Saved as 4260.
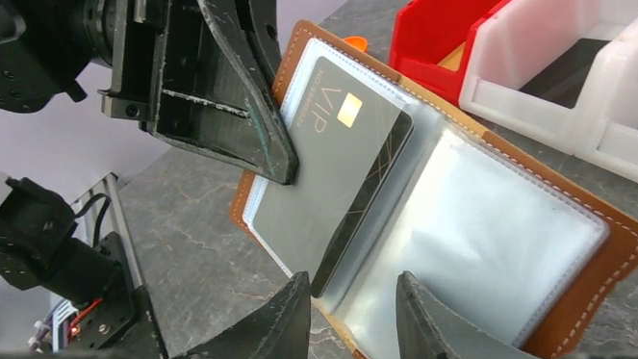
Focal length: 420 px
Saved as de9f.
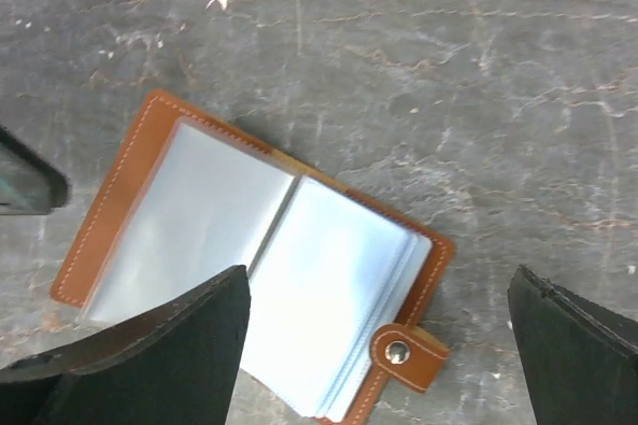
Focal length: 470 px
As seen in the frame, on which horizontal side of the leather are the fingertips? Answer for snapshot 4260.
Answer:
left
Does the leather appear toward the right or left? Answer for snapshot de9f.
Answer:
right
